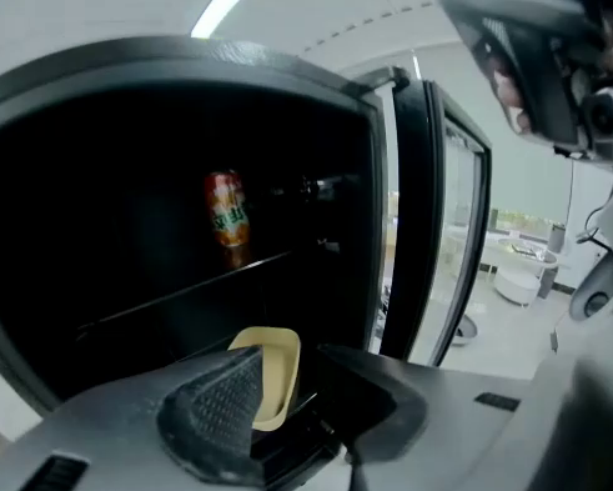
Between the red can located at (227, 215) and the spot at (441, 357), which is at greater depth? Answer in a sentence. Between the red can located at (227, 215) and the spot at (441, 357), the object deeper in the scene is the spot at (441, 357).
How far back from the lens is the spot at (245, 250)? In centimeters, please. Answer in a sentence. The z-distance from the camera to the spot at (245, 250) is 25.5 cm.
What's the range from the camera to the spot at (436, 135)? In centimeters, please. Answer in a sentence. From the viewpoint of this photo, the spot at (436, 135) is 16.0 cm away.
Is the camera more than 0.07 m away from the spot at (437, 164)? yes
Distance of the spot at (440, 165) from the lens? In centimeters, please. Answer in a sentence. Along the camera's viewing axis, the spot at (440, 165) is 16.7 cm out.
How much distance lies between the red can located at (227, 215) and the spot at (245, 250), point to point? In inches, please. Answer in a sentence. The direct distance between the red can located at (227, 215) and the spot at (245, 250) works out to 2.2 in.
